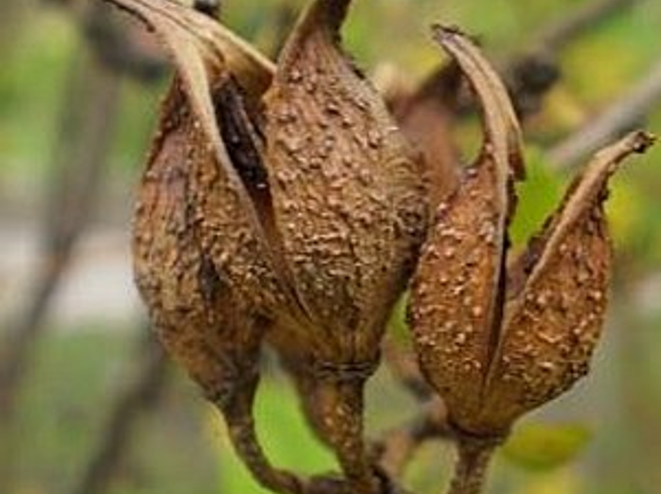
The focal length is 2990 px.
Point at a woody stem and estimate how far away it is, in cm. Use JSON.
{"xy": [282, 477], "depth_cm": 12.8}
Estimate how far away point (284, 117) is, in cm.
11.8
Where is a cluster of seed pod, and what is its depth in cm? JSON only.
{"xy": [350, 242], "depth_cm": 11.8}
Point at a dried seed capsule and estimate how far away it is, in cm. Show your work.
Position in the image: (517, 301)
Opposite edges: (486, 60), (495, 438)
Apparent size = √((495 − 486)² + (438 − 60)²) = 378 px
True size ≈ 1.5 cm
Depth = focal length × true size ÷ apparent size = 2990 × 1.5 ÷ 378 = 11.9 cm
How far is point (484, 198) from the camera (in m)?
0.116
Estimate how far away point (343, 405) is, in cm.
12.3
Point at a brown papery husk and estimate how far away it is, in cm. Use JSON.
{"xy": [341, 178], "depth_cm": 11.8}
